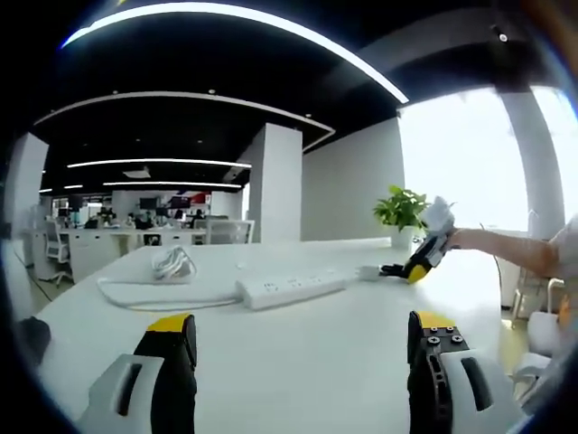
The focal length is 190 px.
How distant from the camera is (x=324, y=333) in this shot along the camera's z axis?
19.7 cm

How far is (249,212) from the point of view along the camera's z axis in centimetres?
330.2

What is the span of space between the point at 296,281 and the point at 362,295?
0.121 m

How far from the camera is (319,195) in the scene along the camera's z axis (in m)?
3.508

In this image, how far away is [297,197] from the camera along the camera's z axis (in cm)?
318.1

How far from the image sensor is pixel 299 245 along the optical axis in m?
1.006

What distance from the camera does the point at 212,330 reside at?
0.606ft

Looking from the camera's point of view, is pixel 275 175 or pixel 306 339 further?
pixel 275 175

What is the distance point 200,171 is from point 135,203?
7.611ft

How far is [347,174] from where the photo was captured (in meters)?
2.953

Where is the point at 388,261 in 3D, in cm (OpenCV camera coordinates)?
(31.3, 11.4, 59.6)

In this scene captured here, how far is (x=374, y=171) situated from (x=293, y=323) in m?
2.740

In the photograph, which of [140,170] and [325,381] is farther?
[140,170]

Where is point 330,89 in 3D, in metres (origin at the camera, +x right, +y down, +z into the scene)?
(0.442, -1.833, 2.007)

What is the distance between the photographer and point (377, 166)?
249.0 cm

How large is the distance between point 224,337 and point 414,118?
295.7 centimetres

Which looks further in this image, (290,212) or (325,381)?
(290,212)

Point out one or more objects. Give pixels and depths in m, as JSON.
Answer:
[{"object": "white adapter", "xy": [368, 272], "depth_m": 0.408}, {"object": "potted plant", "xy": [402, 210], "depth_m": 0.916}, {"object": "white power strip", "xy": [289, 287], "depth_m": 0.296}, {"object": "white desk", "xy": [298, 362], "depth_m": 0.144}]
